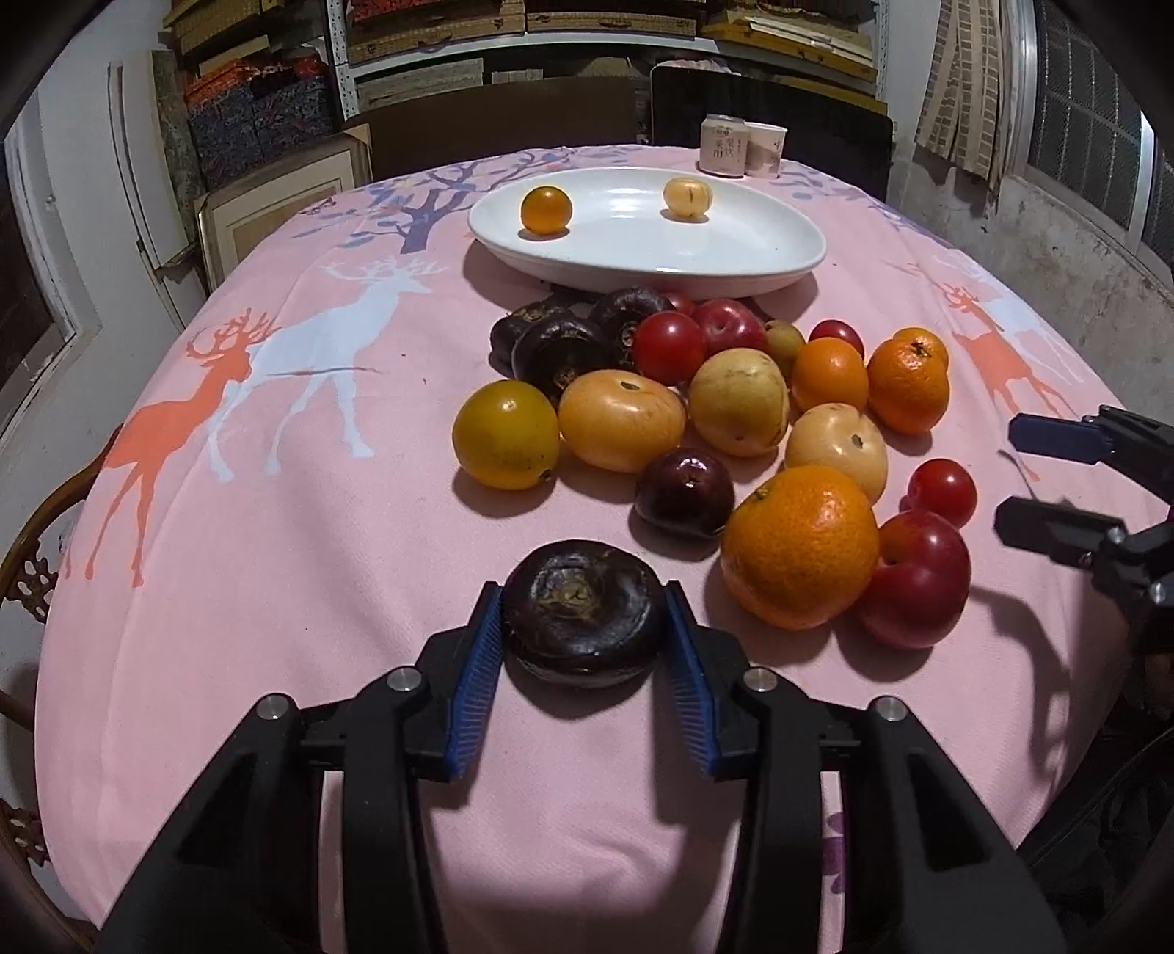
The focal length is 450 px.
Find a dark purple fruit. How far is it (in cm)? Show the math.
Location: (687, 488)
Endpoints: (678, 535), (693, 448)
Apparent size = √((693 - 678)² + (535 - 448)²) = 88 px
Real size ≈ 2.7 cm
Distance from the camera = focal length × real size / apparent size = 450 × 2.7 / 88 = 13.8 cm
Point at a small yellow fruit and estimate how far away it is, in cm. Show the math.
Location: (507, 428)
Endpoints: (505, 380), (505, 489)
Apparent size = 489 - 380 = 109 px
Real size ≈ 3.7 cm
Distance from the camera = focal length × real size / apparent size = 450 × 3.7 / 109 = 15.3 cm
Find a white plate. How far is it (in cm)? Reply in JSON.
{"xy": [752, 246], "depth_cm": 29.4}
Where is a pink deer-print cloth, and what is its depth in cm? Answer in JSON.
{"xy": [291, 525], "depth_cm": 14.8}
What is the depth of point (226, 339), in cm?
24.3
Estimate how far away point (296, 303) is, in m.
0.260
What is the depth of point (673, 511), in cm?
13.4
